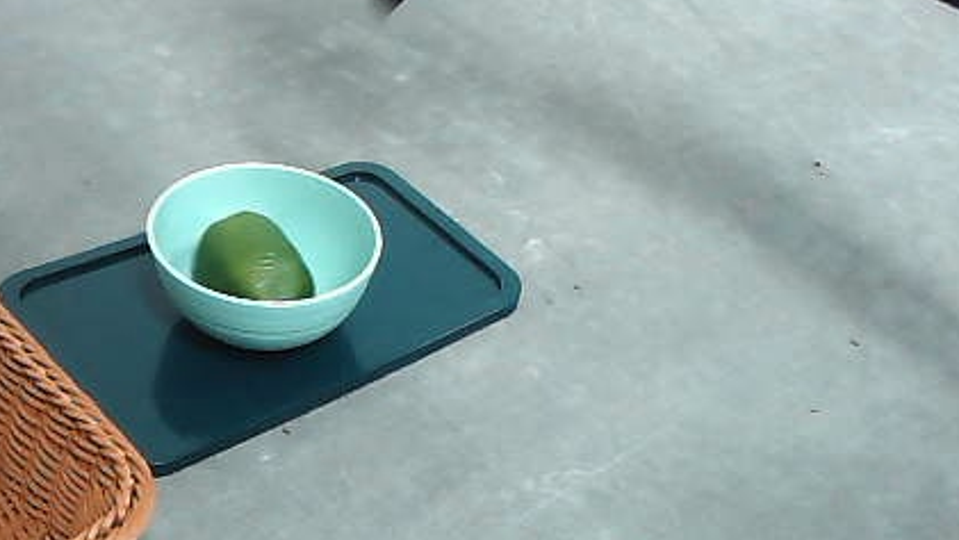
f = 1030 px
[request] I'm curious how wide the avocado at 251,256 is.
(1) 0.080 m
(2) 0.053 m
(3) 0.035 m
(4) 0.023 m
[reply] 2
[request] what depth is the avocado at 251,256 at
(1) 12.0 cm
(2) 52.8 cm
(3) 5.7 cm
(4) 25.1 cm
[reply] 2
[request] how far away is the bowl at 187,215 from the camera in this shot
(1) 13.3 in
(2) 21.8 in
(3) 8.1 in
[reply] 2
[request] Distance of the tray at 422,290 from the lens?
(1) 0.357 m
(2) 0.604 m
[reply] 2
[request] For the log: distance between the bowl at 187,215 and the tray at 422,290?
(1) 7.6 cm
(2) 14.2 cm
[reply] 2
